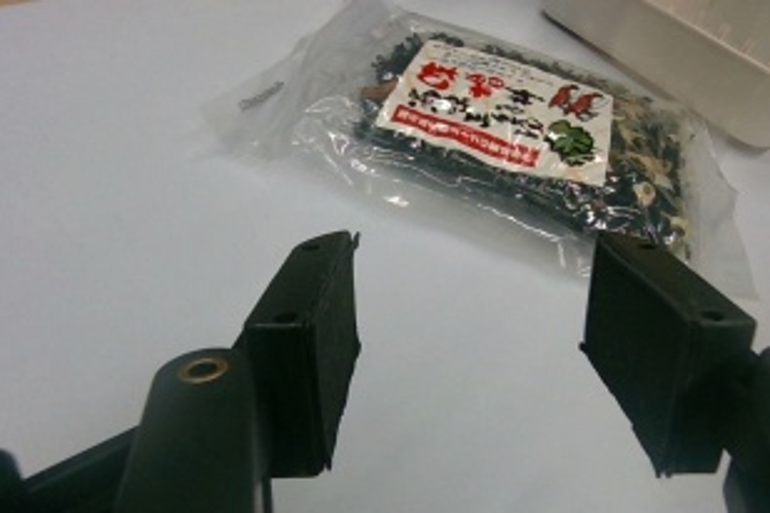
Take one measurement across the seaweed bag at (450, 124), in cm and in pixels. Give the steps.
Real size ≈ 27.7 cm
Endpoints: (277, 64), (731, 222)
Size in pixels = √((731 − 277)² + (222 − 64)²) = 481 px
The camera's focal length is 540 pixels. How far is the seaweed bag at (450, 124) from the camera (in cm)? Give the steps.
Depth = focal length × real size ÷ size in pixels = 540 × 27.7 ÷ 481 = 31.1 cm
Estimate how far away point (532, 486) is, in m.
0.196
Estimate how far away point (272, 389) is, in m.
0.081
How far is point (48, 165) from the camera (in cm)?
24.4
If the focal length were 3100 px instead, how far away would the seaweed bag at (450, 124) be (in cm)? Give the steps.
Depth = focal length × real size ÷ size in pixels = 3100 × 27.7 ÷ 481 = 178.5 cm
